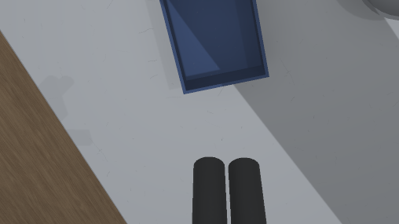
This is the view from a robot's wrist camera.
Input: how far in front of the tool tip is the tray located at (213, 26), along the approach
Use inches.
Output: 7.5
